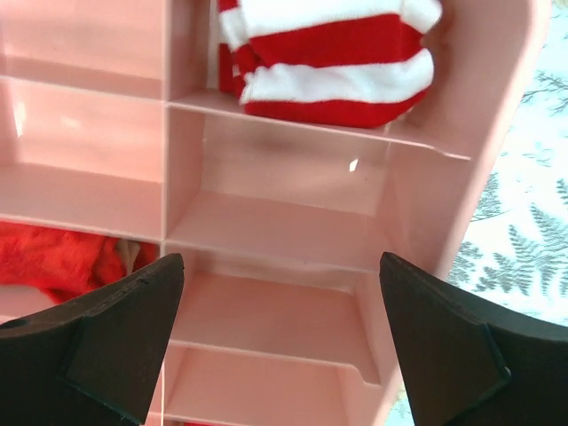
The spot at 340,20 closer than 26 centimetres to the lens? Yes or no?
Yes
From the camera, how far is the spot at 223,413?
Approximately 20.9 centimetres
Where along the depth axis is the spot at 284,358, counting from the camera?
Approximately 18.0 centimetres
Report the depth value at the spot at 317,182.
Approximately 21.2 centimetres
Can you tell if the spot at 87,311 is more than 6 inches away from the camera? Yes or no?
No
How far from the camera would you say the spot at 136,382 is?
Approximately 10.2 centimetres
